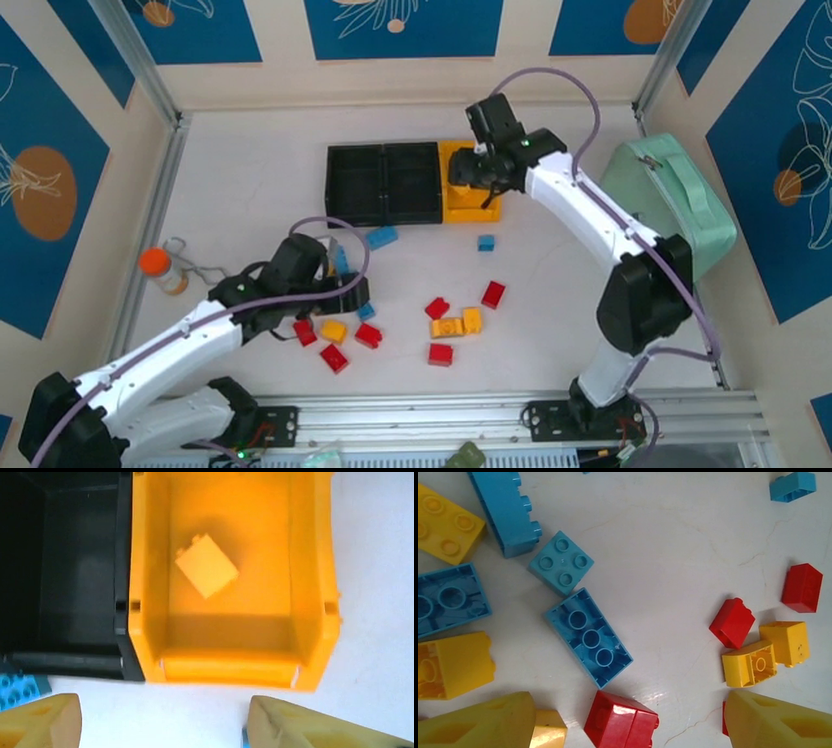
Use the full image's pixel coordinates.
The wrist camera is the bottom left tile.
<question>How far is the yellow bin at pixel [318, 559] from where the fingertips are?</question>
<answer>Approximately 14.1 centimeters.</answer>
